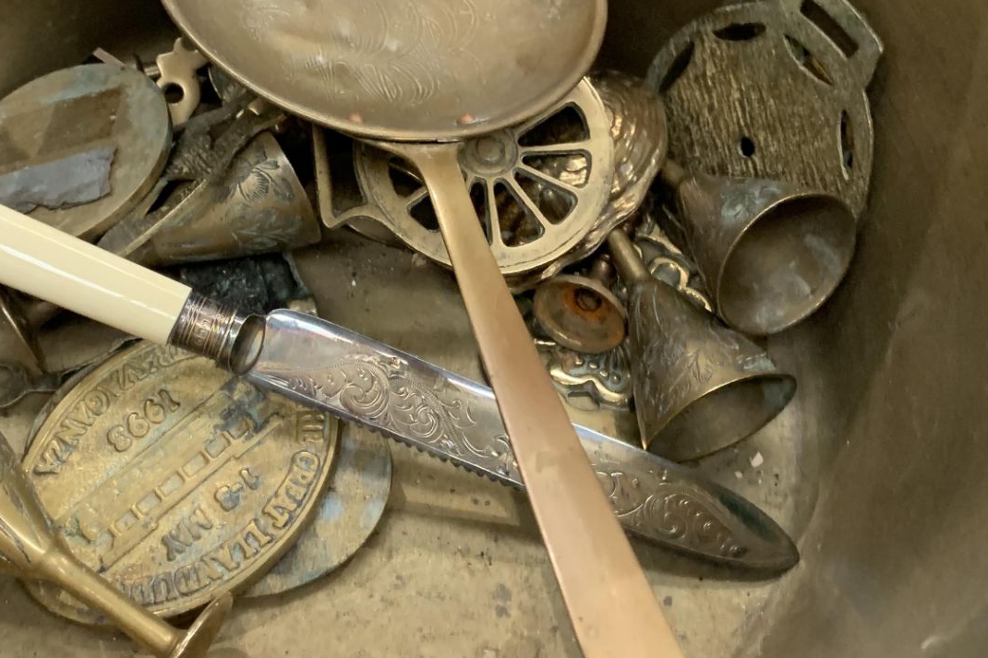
<question>Would the engraved brass disc located at (176,477) go between two walls 0.04 metres apart?</question>
<answer>No</answer>
<question>How much distance separates the camera from the butter knife located at (280,355)?</question>
<answer>Approximately 0.324 metres</answer>
<question>Range to the engraved brass disc located at (176,477)?</question>
<answer>Approximately 0.350 metres</answer>
<question>I'd like the distance from the camera to the brass ladle located at (423,74).</question>
<answer>Approximately 0.356 metres</answer>
